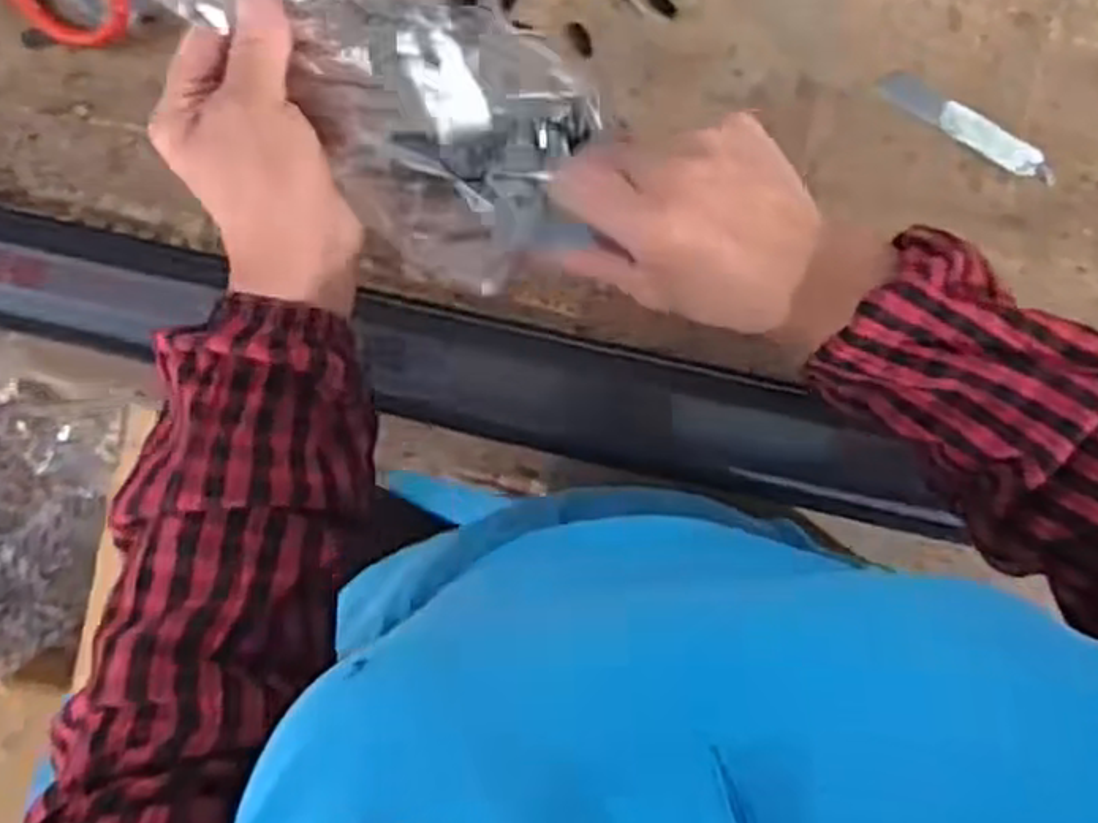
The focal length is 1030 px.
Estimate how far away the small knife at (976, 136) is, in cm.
61.2
